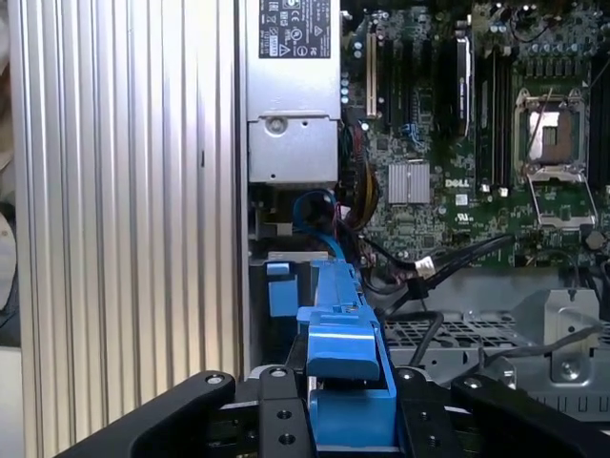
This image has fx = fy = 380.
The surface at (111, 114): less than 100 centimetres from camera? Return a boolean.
true

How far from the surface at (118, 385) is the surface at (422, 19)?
~53.4 centimetres

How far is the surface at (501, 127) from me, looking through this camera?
~39.5 centimetres

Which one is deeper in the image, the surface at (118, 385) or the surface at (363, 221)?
the surface at (118, 385)

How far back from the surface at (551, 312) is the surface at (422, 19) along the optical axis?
~6.0 centimetres

